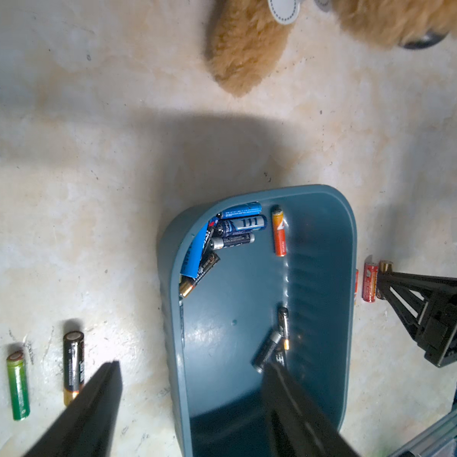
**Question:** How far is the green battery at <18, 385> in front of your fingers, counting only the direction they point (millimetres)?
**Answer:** Approx. 46mm

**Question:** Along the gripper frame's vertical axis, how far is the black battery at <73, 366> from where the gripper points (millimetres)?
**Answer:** Down: 73mm

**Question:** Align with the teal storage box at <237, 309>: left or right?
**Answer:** Right

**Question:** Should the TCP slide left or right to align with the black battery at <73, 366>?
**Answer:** Left

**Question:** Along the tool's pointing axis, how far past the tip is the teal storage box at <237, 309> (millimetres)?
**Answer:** Approx. 125mm

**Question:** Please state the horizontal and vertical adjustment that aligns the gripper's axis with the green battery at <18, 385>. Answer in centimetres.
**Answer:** Left: 12.0cm, down: 7.7cm

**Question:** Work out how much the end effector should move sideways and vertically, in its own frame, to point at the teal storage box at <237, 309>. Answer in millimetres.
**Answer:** Right: 38mm, down: 88mm

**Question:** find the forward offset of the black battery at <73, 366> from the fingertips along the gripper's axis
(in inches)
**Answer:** Approx. 2.3in

